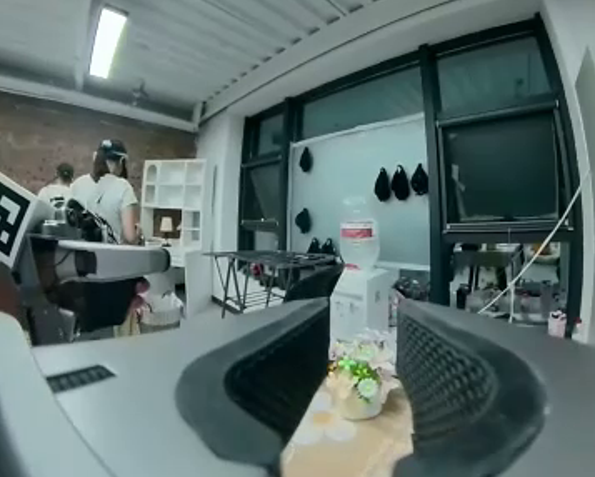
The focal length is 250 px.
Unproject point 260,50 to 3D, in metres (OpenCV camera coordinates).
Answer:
(-0.498, -1.955, 2.283)

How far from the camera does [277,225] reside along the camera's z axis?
2984 millimetres

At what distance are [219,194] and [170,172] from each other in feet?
2.568

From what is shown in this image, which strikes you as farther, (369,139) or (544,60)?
(369,139)

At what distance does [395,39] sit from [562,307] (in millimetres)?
2472

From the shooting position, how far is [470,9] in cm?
95.1

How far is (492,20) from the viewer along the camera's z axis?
3.198 feet

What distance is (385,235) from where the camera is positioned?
2.023 metres

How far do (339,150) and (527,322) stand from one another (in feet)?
7.198

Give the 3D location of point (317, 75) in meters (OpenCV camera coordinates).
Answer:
(0.137, -1.632, 2.225)

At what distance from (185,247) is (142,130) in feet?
6.338

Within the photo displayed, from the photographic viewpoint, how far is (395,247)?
1.965 m

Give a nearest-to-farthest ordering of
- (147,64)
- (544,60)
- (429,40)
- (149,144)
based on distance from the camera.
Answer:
(544,60) → (429,40) → (147,64) → (149,144)

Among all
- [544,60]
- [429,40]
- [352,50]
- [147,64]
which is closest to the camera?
[544,60]

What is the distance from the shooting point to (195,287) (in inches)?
133.18

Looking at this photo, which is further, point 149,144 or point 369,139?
point 149,144

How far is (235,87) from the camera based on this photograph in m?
3.002

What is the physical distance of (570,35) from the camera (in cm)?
54.7

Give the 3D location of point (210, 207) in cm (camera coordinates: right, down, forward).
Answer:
(-121.2, -39.7, 356.3)

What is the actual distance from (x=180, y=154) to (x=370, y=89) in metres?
3.288

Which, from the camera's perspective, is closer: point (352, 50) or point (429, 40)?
point (429, 40)

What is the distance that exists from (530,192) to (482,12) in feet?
4.413

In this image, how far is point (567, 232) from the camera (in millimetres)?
959
